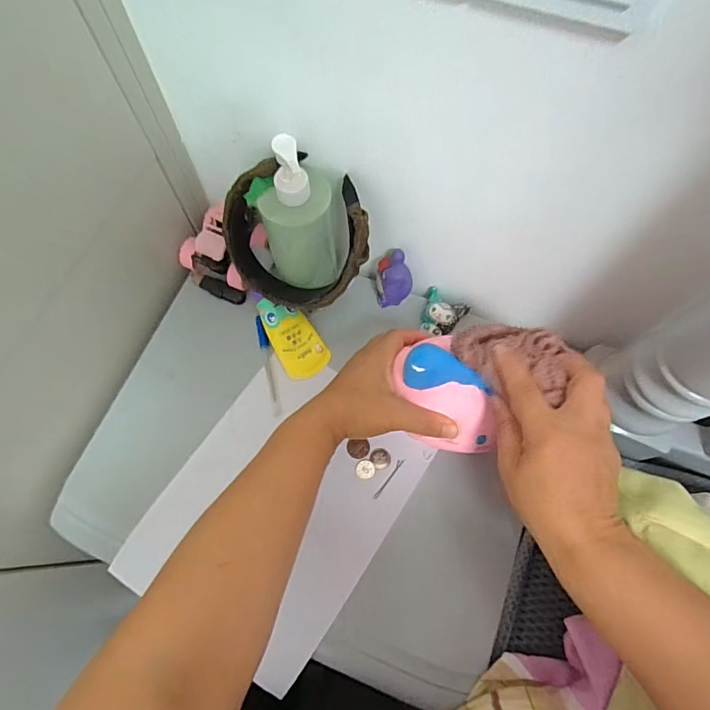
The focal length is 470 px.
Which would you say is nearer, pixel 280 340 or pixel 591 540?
pixel 591 540

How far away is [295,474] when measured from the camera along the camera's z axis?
0.339 m

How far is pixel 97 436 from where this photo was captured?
1.635 feet

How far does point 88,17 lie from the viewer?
328 mm

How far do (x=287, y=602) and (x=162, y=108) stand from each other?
0.488 metres

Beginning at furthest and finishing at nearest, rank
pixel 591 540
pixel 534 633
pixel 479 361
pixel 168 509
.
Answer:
pixel 168 509
pixel 534 633
pixel 479 361
pixel 591 540

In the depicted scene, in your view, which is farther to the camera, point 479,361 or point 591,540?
point 479,361

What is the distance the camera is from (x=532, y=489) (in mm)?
313

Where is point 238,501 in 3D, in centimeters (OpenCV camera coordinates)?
(-7.9, 9.9, 31.5)

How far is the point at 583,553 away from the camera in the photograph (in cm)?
29.7

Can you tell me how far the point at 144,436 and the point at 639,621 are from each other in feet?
1.541

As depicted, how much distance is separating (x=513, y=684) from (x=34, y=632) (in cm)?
53.8

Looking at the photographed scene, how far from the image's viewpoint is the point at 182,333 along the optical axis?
53.1 centimetres

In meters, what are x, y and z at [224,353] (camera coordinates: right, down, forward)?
(-0.149, -0.002, 0.532)

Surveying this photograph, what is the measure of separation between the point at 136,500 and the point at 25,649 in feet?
0.781

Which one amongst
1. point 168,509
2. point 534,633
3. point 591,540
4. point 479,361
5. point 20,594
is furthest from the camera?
point 20,594

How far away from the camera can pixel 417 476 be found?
48.5 centimetres

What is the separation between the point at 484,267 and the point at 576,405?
0.232 m

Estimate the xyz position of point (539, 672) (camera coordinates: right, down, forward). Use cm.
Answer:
(15.9, 27.5, 40.4)

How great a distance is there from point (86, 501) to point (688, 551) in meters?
0.536

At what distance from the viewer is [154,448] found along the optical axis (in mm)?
515

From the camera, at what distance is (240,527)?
0.974 ft

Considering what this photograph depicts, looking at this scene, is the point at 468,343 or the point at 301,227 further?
the point at 301,227
